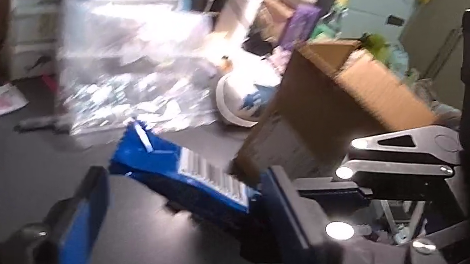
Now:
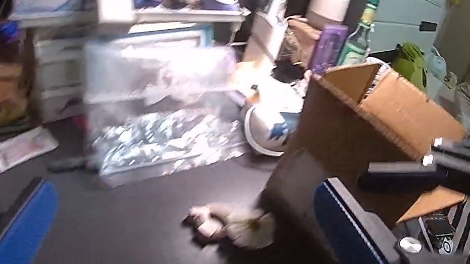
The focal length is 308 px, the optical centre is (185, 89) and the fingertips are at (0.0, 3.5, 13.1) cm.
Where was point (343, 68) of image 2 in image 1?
[322, 43]
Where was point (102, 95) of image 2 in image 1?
[77, 51]
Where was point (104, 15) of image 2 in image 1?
out of view
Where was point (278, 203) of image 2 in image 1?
[249, 172]
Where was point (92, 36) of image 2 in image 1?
out of view
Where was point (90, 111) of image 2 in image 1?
[63, 67]
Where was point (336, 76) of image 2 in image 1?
[317, 48]
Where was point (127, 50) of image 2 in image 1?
[106, 7]
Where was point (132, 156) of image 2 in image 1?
[104, 117]
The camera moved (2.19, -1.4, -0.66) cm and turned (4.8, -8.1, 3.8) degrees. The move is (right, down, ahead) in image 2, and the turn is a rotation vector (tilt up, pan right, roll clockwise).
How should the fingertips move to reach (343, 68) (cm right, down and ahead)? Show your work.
In image 1: (322, 43)
Lens distortion: too large to triangulate
Depth by eye ~ 29.5 cm
Right of the camera ~ 16.6 cm
Down from the camera ~ -2.3 cm
From the fingertips = (right, down, depth) - fingertips = (16.6, -2.3, 29.5) - (0.0, 3.5, 13.1) = (16.6, -5.8, 16.4) cm
If I closed now, would that point be between the fingertips? no
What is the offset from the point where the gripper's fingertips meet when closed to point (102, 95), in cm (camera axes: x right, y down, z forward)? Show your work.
In image 1: (77, 51)
Lens distortion: too large to triangulate
Depth by eye ~ 35.1 cm
Right of the camera ~ -9.8 cm
Down from the camera ~ 0.6 cm
From the fingertips = (right, down, depth) - fingertips = (-9.8, 0.6, 35.1) - (0.0, 3.5, 13.1) = (-9.8, -2.9, 22.0) cm
If I closed now, would that point be between the fingertips? no
